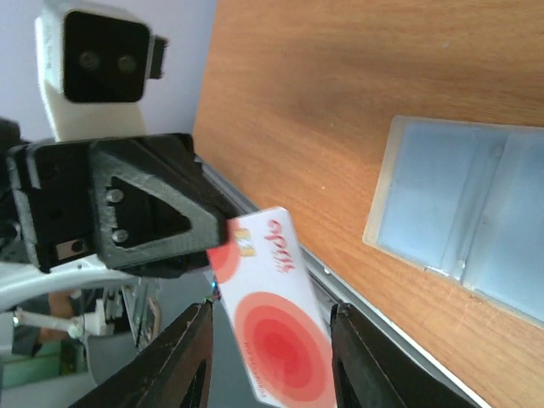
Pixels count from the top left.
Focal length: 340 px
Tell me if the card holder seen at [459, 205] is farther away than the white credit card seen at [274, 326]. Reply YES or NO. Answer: YES
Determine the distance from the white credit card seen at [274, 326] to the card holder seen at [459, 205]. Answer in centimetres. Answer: The distance is about 14.9 centimetres.
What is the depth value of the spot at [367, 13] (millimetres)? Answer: I'd say 287 millimetres.
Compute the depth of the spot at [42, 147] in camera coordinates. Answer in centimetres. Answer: Maybe 14.6 centimetres.
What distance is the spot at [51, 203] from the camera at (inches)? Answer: Close to 6.3 inches.
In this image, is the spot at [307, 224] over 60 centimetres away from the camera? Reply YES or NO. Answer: NO
